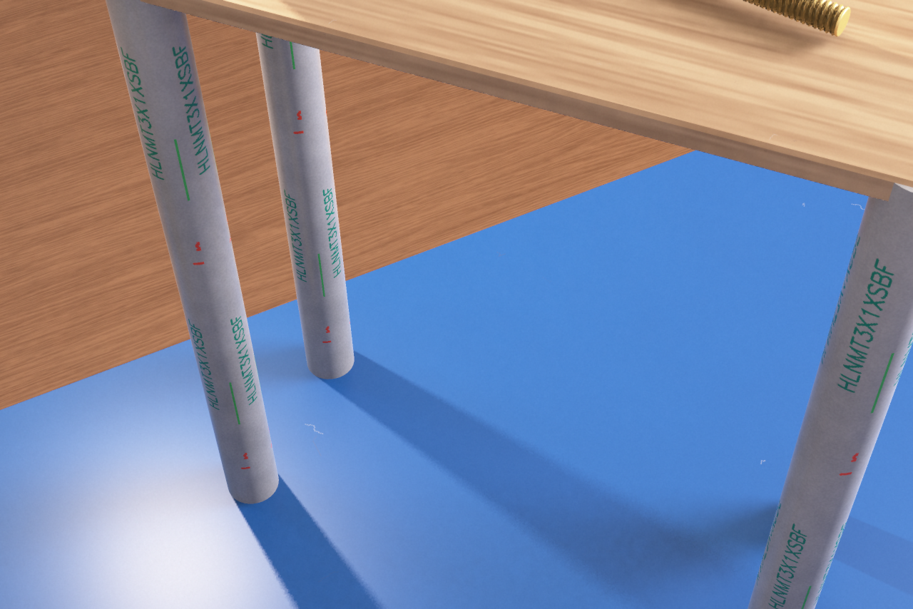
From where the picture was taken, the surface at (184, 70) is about 39.6 cm away.
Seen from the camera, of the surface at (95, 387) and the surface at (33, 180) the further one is the surface at (33, 180).
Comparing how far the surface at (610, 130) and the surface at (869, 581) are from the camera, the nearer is the surface at (869, 581).
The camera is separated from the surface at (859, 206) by 66.8 cm.
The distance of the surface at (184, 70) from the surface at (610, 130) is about 164.7 cm.
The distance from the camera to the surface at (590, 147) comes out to 198.1 cm.
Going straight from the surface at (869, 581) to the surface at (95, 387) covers 33.5 cm.
